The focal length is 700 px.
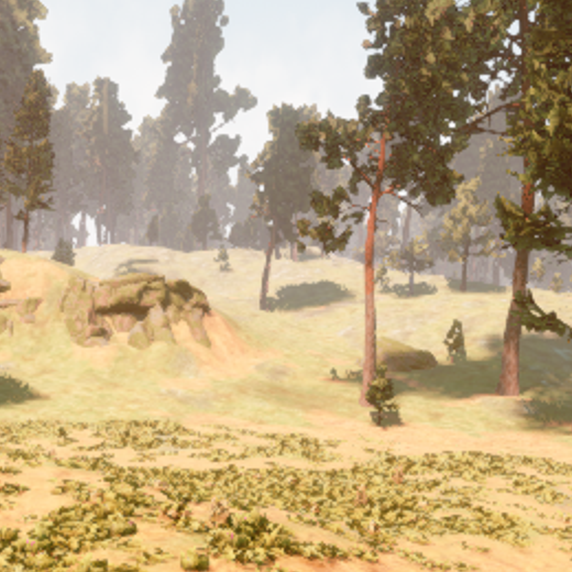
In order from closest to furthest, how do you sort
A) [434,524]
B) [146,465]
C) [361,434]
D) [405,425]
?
1. [434,524]
2. [146,465]
3. [361,434]
4. [405,425]

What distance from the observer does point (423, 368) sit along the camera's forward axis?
60.8 meters

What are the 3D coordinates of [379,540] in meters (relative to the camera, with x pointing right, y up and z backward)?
(2.25, -6.32, -17.05)

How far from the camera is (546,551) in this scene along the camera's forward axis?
1937 centimetres

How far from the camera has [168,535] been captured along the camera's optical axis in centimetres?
1243

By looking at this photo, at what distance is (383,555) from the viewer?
1588 centimetres

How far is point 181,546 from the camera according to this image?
11.9 meters

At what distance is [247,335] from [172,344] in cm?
951

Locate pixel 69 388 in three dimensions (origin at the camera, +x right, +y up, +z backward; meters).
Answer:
(-14.31, -6.86, -44.30)

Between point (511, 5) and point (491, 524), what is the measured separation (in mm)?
43986

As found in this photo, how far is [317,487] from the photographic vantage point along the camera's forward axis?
25.3 meters

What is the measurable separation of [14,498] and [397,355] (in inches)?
1906

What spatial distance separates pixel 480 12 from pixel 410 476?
105 feet

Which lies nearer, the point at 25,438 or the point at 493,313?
the point at 25,438

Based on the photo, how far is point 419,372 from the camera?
197ft

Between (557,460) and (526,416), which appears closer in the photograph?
(557,460)

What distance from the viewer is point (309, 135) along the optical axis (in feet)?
165

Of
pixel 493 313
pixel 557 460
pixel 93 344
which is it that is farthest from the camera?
pixel 493 313

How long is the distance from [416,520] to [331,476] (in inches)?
302

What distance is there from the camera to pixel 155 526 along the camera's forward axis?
13.0 m

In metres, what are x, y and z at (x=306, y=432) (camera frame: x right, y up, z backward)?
(1.05, -8.52, -39.73)

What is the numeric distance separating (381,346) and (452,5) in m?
25.9
